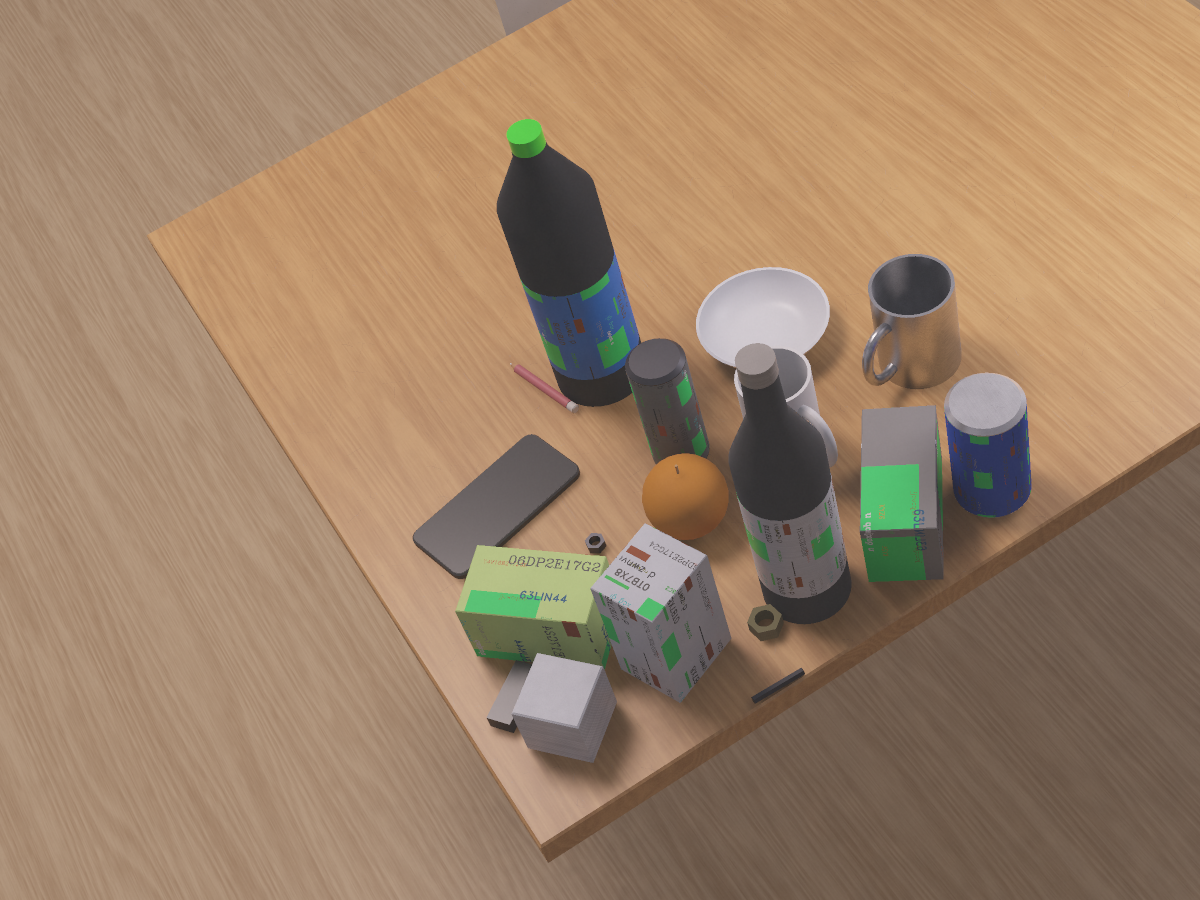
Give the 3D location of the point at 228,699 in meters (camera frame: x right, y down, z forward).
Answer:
(-0.544, 0.366, 2.807)

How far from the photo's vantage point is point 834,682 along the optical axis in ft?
8.565

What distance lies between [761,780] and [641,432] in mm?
912

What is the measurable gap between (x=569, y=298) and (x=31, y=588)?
1.631m

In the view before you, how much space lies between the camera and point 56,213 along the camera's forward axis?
3.573m

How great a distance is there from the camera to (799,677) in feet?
5.173

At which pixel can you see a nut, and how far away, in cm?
(762, 615), 161.4 cm

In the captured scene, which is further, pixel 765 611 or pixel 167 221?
pixel 167 221

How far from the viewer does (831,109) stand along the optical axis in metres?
1.984

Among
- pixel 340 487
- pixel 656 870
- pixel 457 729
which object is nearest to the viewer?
pixel 340 487

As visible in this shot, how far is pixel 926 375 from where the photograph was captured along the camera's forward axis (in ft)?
5.641

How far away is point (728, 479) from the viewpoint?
171.7 cm

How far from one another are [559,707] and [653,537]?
0.512ft

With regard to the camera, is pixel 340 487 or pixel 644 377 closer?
pixel 644 377

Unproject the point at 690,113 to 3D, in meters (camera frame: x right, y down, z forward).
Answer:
(0.096, -0.356, 2.025)

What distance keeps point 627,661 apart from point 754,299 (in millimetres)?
419

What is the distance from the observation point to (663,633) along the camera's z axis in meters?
1.512

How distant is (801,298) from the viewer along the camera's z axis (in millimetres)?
1816
